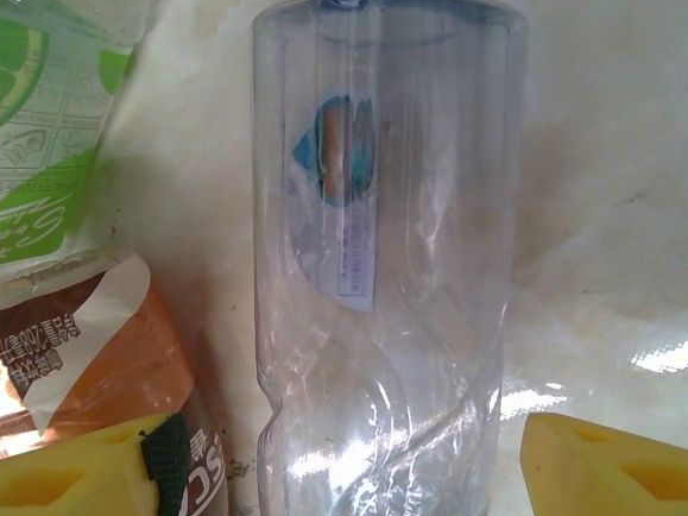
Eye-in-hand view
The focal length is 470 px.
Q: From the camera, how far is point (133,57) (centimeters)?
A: Close to 14.7cm.
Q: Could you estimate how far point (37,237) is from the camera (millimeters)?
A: Around 146mm.
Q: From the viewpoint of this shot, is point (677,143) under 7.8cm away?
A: no
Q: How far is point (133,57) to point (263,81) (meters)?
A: It's about 0.046m.
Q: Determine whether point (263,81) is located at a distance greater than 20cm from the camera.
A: no
